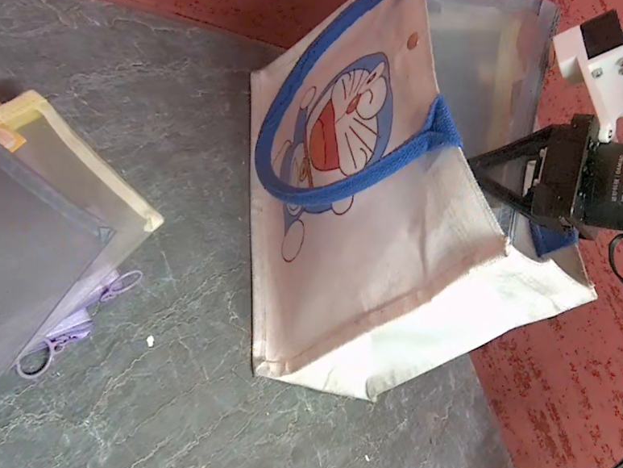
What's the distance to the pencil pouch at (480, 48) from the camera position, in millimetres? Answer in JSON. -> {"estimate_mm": 461}
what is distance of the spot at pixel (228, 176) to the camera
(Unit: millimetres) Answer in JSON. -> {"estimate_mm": 527}
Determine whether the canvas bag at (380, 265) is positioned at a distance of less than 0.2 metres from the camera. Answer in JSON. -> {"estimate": false}
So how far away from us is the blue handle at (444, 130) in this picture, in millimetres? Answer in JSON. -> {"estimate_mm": 340}
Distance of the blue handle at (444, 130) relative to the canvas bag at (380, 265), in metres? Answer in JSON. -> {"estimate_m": 0.101}
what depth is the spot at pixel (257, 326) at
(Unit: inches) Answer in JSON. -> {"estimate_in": 18.5}
